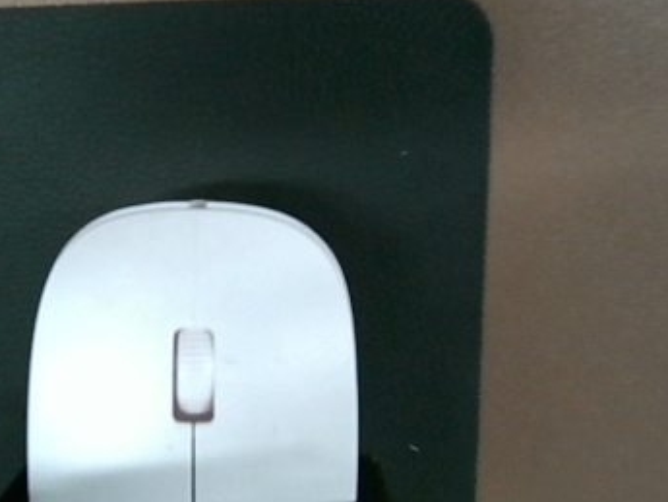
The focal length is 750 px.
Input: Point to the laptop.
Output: I'd need a view that shows the laptop, and this one doesn't.
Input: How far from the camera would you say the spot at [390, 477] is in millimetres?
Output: 179 mm.
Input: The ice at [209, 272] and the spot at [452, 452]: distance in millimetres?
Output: This photo doesn't show any ice.
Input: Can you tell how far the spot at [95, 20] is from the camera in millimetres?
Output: 147 mm.
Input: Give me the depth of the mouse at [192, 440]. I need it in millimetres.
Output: 124 mm.
